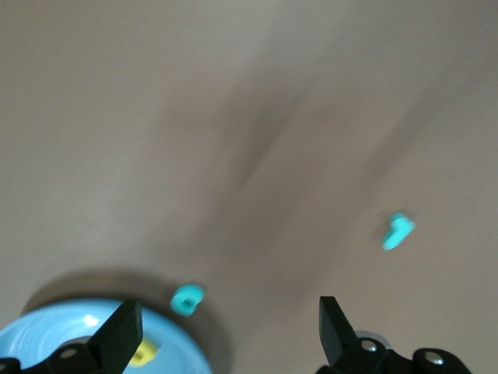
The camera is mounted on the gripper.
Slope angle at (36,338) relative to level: 17°
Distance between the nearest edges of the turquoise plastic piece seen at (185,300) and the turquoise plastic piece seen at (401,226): 0.150 m
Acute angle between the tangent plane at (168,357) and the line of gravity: 85°
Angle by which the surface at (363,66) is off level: 0°
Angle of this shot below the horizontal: 67°
